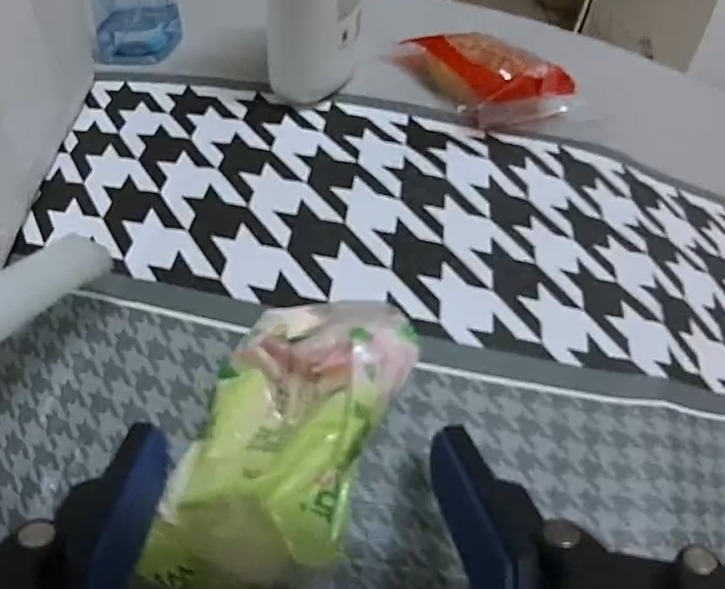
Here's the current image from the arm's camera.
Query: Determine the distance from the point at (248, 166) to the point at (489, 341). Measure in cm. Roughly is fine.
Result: ~11cm
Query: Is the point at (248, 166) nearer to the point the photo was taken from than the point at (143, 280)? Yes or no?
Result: no
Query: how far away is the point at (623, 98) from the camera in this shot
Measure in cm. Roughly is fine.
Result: Approximately 27cm.
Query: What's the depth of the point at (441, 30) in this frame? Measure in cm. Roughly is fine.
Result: Its depth is about 28cm.
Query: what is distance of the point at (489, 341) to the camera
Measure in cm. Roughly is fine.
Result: 16cm from the camera.
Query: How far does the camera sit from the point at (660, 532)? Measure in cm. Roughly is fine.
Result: Estimated at 13cm.
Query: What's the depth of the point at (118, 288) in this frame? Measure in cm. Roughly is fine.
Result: Somewhere near 16cm.
